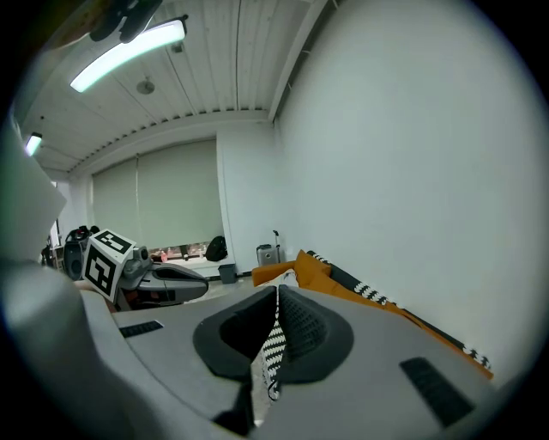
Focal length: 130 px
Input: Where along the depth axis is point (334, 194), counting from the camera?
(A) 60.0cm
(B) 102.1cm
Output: (B) 102.1cm
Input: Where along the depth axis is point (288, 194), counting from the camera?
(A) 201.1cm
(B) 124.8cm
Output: (A) 201.1cm
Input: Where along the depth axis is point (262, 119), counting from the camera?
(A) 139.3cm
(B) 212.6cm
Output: (B) 212.6cm
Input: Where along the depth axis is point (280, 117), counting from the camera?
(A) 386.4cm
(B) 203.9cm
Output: (B) 203.9cm
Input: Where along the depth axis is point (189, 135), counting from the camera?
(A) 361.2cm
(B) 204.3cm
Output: (B) 204.3cm
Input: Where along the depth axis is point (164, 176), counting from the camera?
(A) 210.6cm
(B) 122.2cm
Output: (A) 210.6cm
